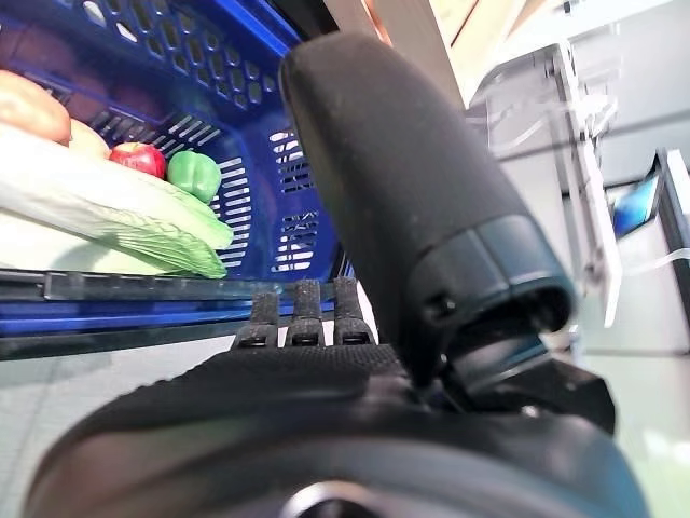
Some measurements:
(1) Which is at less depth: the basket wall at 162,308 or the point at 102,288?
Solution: the point at 102,288
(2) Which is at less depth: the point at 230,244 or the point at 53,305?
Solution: the point at 53,305
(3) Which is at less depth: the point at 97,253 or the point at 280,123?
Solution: the point at 97,253
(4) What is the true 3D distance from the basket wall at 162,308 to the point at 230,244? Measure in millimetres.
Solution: about 261 mm
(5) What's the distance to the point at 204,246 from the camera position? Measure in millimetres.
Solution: about 365 mm
